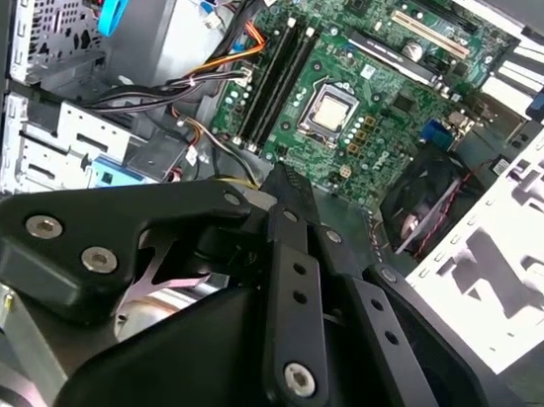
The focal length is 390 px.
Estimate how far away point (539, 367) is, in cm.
180.5
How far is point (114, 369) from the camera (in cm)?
6.0
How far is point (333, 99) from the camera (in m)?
0.434
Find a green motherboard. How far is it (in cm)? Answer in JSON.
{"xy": [371, 147], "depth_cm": 46.5}
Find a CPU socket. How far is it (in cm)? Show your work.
Location: (329, 111)
Edges: (315, 136), (341, 89)
Span in pixels = sqrt((341 - 315)^2 + (136 - 89)^2) = 54 px
Physical span: about 6.0 cm
Distance from the camera = focal length * physical span / span in pixels = 390 * 6.0 / 54 = 43.3 cm
